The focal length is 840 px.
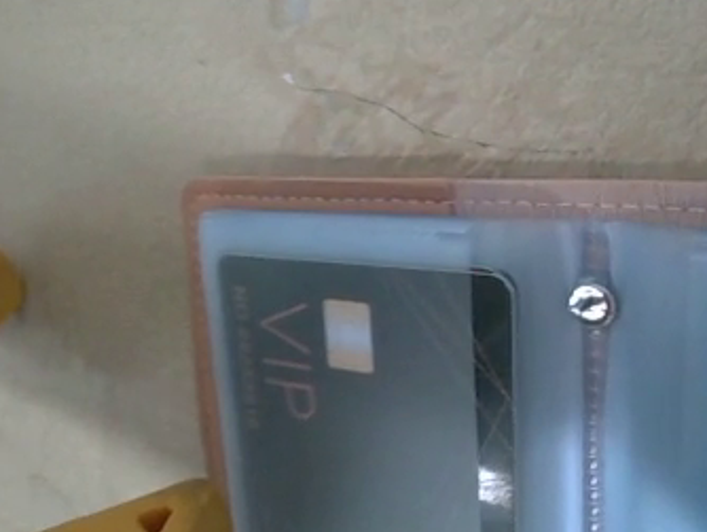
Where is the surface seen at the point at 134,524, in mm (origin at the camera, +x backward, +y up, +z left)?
(-125, -39, 33)

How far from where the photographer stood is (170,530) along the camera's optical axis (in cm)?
12.6

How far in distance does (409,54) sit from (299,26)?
2.2 cm

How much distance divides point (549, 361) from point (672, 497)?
24mm

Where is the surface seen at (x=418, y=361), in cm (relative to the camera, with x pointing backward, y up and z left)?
(-12.2, -1.4, -1.0)

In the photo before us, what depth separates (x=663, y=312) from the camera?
10.3cm

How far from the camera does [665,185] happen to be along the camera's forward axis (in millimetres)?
105

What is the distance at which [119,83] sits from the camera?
0.171 metres

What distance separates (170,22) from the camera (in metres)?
0.159

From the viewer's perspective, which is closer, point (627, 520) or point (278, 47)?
point (627, 520)

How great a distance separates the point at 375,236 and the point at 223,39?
5.1 centimetres

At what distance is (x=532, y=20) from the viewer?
113 mm

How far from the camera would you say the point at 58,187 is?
0.630ft

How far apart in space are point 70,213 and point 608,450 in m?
0.131

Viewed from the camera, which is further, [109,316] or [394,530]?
[109,316]

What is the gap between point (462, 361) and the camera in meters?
0.118

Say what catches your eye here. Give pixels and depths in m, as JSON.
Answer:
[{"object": "dark credit card marked VIP", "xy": [365, 412], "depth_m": 0.129}]

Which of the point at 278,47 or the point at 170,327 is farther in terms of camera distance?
the point at 170,327
